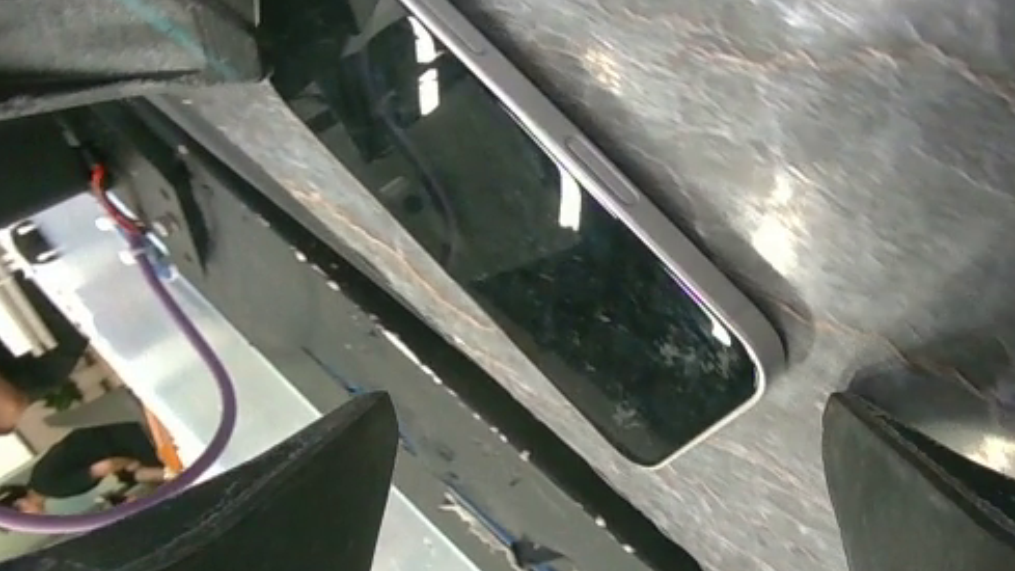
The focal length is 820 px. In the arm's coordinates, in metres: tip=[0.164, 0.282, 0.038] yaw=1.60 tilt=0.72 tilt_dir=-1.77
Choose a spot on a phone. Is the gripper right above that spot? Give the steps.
Phone: pixel (607, 295)
Where the gripper would land: (679, 346)
Error right in the image ≈ -0.019 m
Error up in the image ≈ 0.004 m
Image right, in the arm's axes = (cos(yaw), sin(yaw)) = (cos(1.60), sin(1.60)) = (-0.029, 1.000)
Image up, in the arm's axes = (-sin(yaw), cos(yaw)) = (-1.000, -0.029)
Move = error right * image right + error up * image up = -0.019 * (-0.029, 1.000) + 0.004 * (-1.000, -0.029) = (-0.003, -0.019) m
New position = tip + move = (0.164, 0.282) + (-0.003, -0.019) = (0.161, 0.263) m
Distance to move = sqrt((-0.003)^2 + (-0.019)^2) = 0.019 m
Lined up (within 0.02 m)? 0.019 < 0.02, so yes
